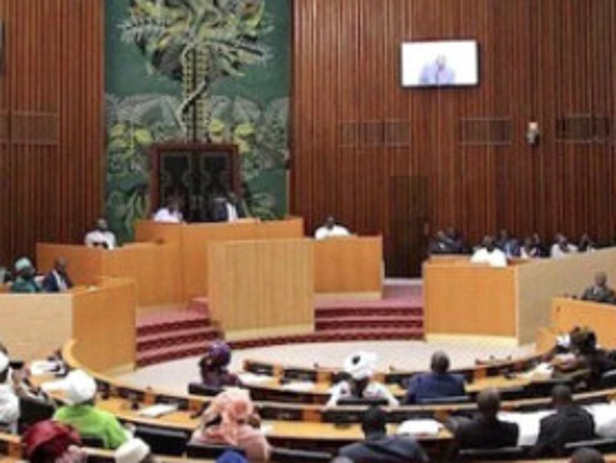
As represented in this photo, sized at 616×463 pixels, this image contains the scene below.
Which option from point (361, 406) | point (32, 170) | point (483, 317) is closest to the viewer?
point (361, 406)

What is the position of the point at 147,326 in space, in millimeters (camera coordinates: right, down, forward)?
(-1985, 1194, 14986)

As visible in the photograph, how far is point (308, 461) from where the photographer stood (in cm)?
697

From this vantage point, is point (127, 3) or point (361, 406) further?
point (127, 3)

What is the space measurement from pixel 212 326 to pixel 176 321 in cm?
45

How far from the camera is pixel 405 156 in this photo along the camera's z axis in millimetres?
19975

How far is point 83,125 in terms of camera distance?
62.3 ft

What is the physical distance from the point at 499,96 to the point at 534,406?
11775 millimetres

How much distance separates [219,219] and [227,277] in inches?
140

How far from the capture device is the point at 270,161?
2042 centimetres

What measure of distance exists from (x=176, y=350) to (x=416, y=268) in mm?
6338

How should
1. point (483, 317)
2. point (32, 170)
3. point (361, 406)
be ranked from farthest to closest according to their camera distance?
1. point (32, 170)
2. point (483, 317)
3. point (361, 406)

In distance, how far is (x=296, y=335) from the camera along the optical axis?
15491mm

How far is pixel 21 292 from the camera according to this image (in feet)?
44.6

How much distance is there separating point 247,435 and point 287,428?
35.7 inches

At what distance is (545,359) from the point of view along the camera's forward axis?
11.3m

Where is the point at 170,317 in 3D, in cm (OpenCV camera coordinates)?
(-178, 113, 1559)

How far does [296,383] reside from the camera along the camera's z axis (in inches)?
395

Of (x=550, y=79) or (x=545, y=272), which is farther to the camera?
(x=550, y=79)

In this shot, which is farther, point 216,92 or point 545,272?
point 216,92

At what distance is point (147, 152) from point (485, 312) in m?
7.04

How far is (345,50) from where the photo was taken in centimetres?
2018

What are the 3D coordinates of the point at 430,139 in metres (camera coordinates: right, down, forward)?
(2.09, -1.57, 19.92)
